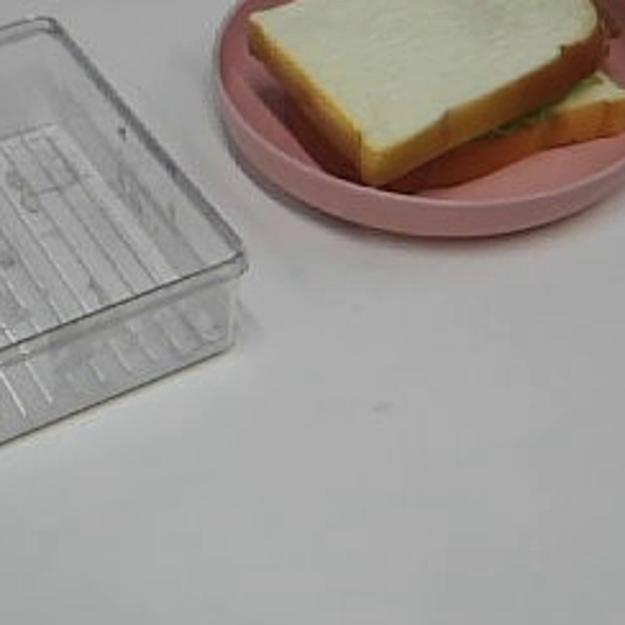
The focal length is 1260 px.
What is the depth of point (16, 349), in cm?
44.1
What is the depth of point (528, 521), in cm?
44.1
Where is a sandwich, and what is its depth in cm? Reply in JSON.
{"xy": [452, 65], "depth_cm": 53.5}
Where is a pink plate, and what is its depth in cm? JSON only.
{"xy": [554, 183], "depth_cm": 55.0}
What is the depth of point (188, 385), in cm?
48.8
